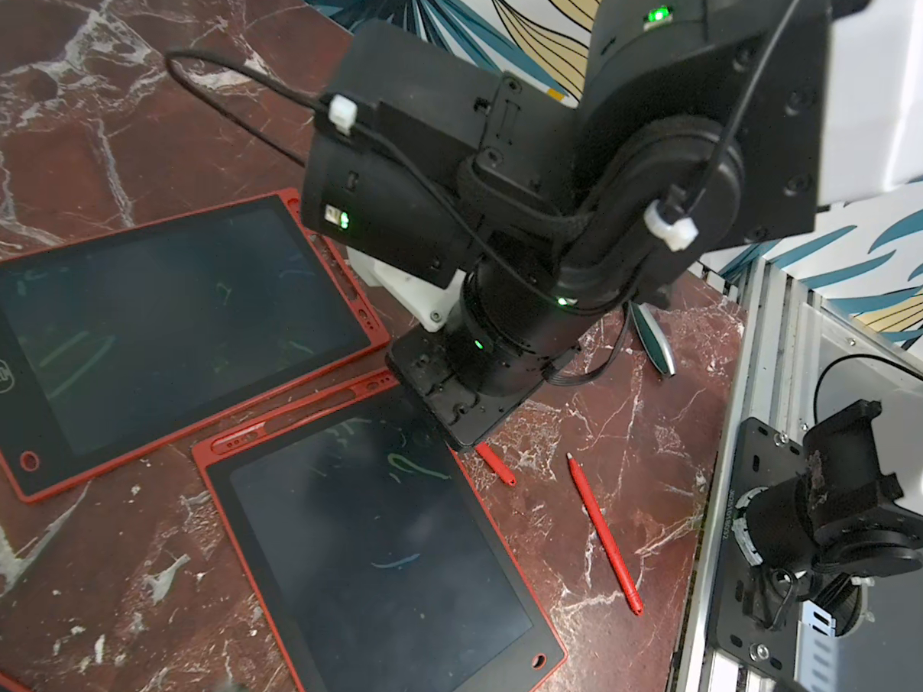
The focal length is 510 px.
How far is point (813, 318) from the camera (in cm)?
57.7
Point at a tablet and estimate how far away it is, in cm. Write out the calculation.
Location: (127, 334)
Opposite edges: (118, 232), (204, 423)
Apparent size = sqrt((204 - 118)^2 + (423 - 232)^2) = 209 px
Real size ≈ 14.2 cm
Distance from the camera = focal length * real size / apparent size = 510 * 14.2 / 209 = 34.7 cm
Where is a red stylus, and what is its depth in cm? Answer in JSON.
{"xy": [581, 481], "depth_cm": 39.0}
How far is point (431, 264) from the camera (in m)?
0.19
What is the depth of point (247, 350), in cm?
34.1
